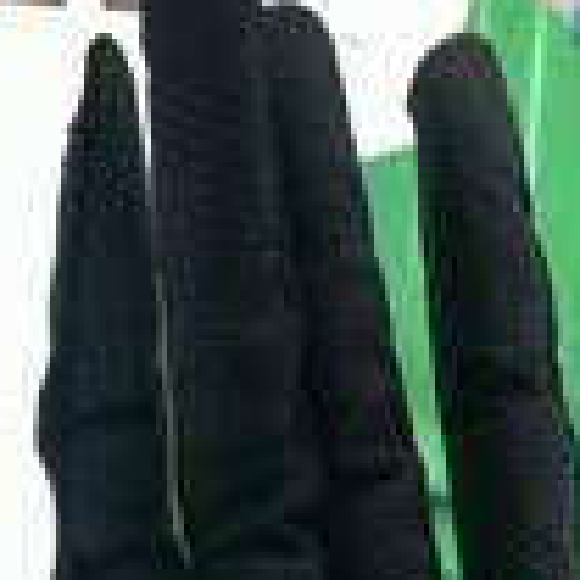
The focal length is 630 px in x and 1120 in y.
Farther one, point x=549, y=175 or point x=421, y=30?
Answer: point x=549, y=175
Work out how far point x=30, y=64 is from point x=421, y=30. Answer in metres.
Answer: 0.696 metres
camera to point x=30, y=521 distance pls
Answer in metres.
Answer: 0.277 metres
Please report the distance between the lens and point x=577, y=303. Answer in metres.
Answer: 1.397 metres
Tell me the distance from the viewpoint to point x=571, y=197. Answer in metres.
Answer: 1.376 metres
